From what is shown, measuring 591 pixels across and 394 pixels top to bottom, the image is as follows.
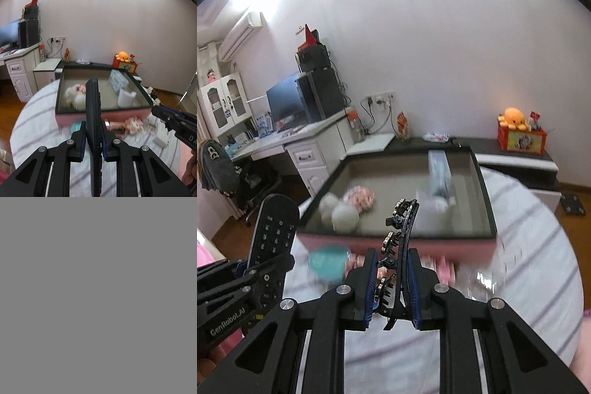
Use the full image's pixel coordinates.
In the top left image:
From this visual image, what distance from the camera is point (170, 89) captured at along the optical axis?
198.8 centimetres

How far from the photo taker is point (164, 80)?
5.793ft

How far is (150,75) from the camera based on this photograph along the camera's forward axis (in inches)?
65.29

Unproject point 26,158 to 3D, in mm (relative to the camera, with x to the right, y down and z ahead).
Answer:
(-157, 135, 126)

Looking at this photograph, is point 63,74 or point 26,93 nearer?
point 63,74

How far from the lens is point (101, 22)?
38.14 inches

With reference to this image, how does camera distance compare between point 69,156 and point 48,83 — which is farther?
point 48,83

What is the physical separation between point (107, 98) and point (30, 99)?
0.269m

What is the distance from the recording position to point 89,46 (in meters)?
1.212

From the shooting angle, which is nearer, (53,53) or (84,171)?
(84,171)

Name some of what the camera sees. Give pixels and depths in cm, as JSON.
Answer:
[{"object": "pale blue packet", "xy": [117, 81], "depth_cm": 33.1}, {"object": "white plug adapter", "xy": [160, 139], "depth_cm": 20.7}, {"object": "long black plastic remote control", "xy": [93, 109], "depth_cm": 9.1}]

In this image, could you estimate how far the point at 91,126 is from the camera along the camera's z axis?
8.6 cm

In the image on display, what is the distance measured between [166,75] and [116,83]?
204.1cm

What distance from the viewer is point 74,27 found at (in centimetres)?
97.3

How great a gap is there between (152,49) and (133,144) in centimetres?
168.5

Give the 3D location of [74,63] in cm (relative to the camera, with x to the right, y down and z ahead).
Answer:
(-32.8, -49.8, 123.9)

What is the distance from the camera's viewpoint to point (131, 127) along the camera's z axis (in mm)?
230

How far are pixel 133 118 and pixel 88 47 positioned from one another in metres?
1.277
